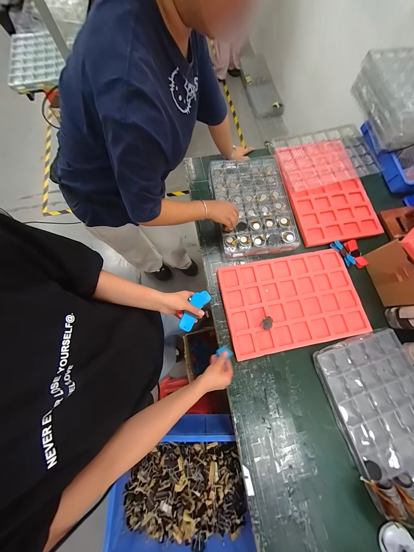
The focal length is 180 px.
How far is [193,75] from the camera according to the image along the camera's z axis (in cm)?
43.8

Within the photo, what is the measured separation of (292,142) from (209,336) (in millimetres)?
1166

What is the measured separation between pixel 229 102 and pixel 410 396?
278.2 cm

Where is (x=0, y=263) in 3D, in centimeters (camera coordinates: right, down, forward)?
(-23.0, -1.4, 20.2)

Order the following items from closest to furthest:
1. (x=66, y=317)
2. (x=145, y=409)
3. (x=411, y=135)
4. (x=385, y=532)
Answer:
(x=66, y=317) < (x=145, y=409) < (x=385, y=532) < (x=411, y=135)

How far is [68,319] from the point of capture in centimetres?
25.0

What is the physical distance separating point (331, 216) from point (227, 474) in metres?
1.055

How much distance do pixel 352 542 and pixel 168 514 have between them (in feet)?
1.769

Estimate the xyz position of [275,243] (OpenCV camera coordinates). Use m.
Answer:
(0.267, -0.127, 0.706)

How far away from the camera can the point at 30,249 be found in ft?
0.820

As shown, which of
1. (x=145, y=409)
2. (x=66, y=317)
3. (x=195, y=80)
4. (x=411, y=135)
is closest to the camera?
(x=66, y=317)

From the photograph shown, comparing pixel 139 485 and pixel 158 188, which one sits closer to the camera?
pixel 158 188

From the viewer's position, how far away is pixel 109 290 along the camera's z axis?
41.9 centimetres

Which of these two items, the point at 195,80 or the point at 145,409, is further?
the point at 195,80

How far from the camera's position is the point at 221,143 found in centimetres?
76.4

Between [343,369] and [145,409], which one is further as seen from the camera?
[343,369]

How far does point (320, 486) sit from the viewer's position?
535 millimetres

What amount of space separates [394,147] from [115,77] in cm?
107.4

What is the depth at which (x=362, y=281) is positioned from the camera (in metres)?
0.710

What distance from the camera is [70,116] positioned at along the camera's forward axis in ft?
1.500

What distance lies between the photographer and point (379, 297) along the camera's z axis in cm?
69.7

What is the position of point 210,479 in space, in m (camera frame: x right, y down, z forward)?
(0.010, 0.649, 0.580)

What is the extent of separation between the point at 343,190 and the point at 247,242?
1.686 ft
